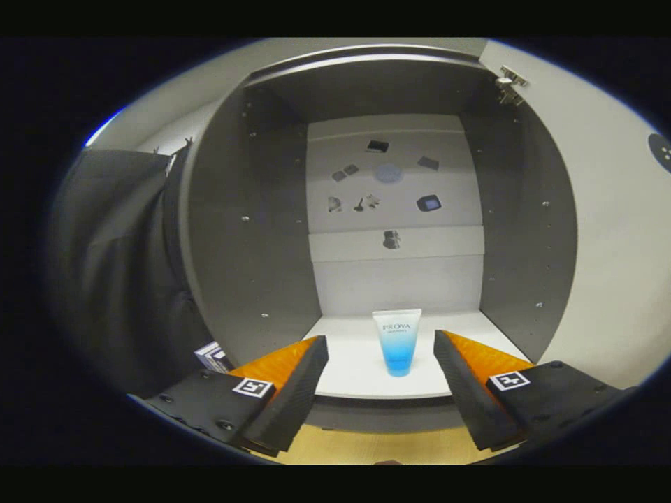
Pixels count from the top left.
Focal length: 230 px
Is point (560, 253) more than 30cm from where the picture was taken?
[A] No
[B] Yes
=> [A] No
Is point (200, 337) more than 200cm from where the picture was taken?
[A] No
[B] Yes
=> [A] No
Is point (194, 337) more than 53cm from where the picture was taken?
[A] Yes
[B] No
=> [A] Yes
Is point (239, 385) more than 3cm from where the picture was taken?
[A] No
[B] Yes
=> [B] Yes
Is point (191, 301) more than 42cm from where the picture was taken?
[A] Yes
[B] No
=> [A] Yes
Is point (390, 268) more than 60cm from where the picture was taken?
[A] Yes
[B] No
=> [B] No
